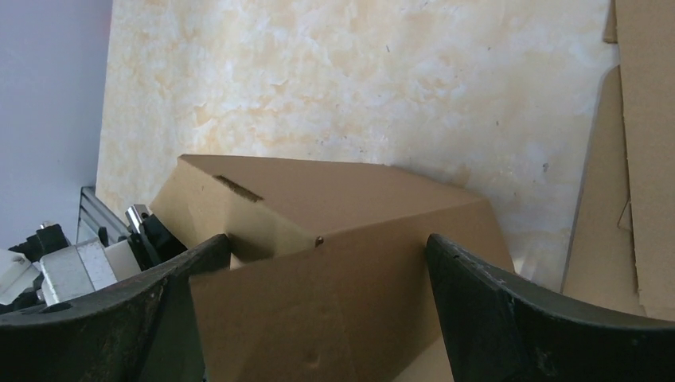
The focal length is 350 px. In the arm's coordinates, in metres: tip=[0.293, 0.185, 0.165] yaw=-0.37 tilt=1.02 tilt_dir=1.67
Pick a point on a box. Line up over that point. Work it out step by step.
Box: at (319, 314)
Spot straight below the gripper: (328, 240)
Error right in the image ≈ 0.025 m (as if seen from straight overhead; perspective puts the point's pixel left of the landing spot)
Error up in the image ≈ -0.016 m
Image right, in the arm's axes = (cos(yaw), sin(yaw)) = (cos(-0.37), sin(-0.37)) = (0.932, -0.362)
Image up, in the arm's axes = (-sin(yaw), cos(yaw)) = (0.362, 0.932)
Move = error right × image right + error up × image up = 0.025 × (0.932, -0.362) + (-0.016) × (0.362, 0.932) = (0.018, -0.024) m
New position = tip + move = (0.293, 0.185) + (0.018, -0.024) = (0.311, 0.161) m
Distance to move = √(0.018² + (-0.024)²) = 0.030 m
Already lined up (within 0.02 m)? 0.030 ≥ 0.02, so no
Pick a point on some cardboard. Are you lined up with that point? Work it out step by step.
Cardboard: at (645, 19)
Spot straight below the gripper: (328, 240)
Error right in the image ≈ 0.117 m
Error up in the image ≈ 0.117 m
Image right, in the arm's axes = (cos(yaw), sin(yaw)) = (cos(-0.37), sin(-0.37)) = (0.932, -0.362)
Image up, in the arm's axes = (-sin(yaw), cos(yaw)) = (0.362, 0.932)
Move = error right × image right + error up × image up = 0.117 × (0.932, -0.362) + 0.117 × (0.362, 0.932) = (0.151, 0.067) m
New position = tip + move = (0.293, 0.185) + (0.151, 0.067) = (0.444, 0.252) m
Distance to move = √(0.151² + 0.067²) = 0.165 m
Lined up (within 0.02 m)? 0.165 ≥ 0.02, so no
